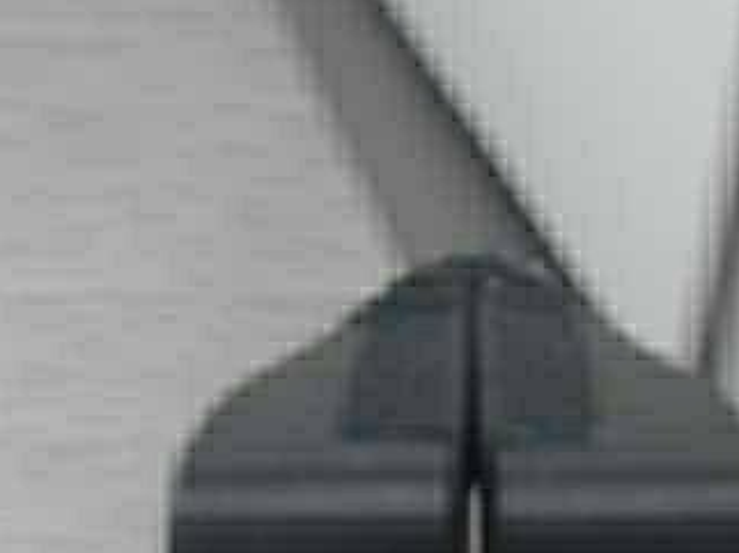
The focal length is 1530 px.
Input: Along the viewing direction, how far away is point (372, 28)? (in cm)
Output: 301 centimetres
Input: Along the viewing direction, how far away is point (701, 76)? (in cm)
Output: 166 centimetres
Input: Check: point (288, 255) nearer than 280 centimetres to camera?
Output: yes
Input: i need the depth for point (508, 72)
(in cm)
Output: 226 centimetres
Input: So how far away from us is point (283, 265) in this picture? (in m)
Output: 2.08 metres
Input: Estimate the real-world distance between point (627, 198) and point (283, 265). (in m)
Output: 0.50 metres
